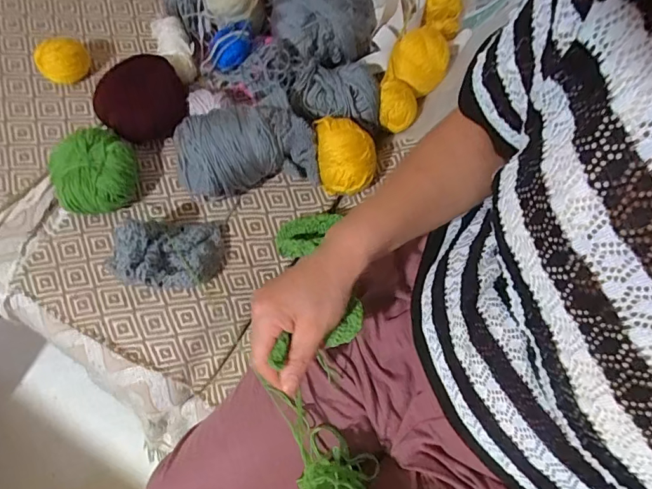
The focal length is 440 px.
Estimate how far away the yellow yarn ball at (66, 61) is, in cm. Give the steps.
Edge pixels: (33, 60), (92, 60)
Physical size ≈ 7.5 cm
Size in the image = 92 - 33 = 59 px
Distance from the camera = focal length × physical size / size in the image = 440 × 7.5 / 59 = 55.9 cm
